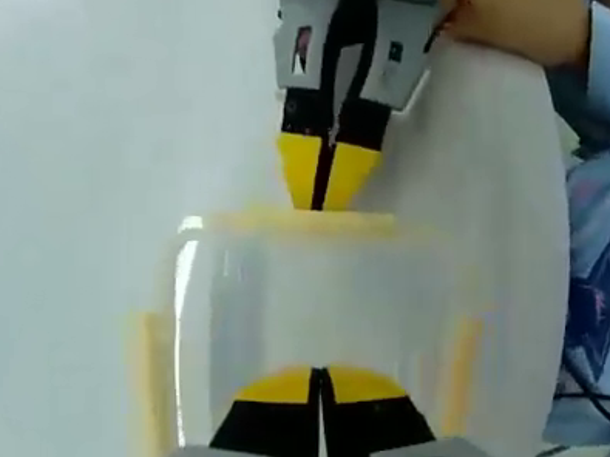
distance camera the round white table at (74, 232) approx. 20.3 centimetres
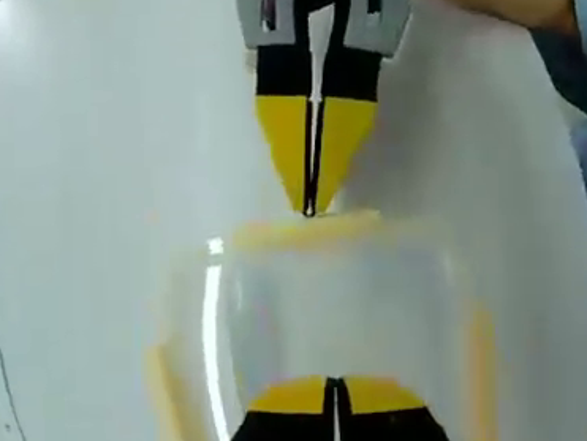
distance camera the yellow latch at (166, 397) approx. 19.5 centimetres
